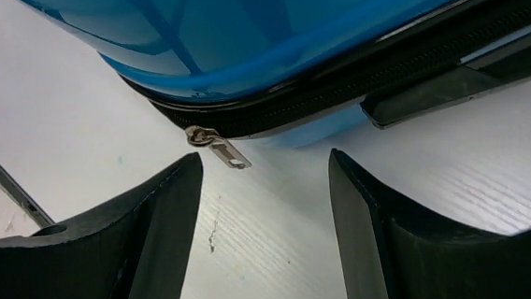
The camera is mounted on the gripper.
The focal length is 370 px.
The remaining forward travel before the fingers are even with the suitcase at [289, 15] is 0.4 in.
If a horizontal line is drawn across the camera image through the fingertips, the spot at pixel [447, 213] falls below it.
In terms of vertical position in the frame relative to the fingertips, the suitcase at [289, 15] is further up.
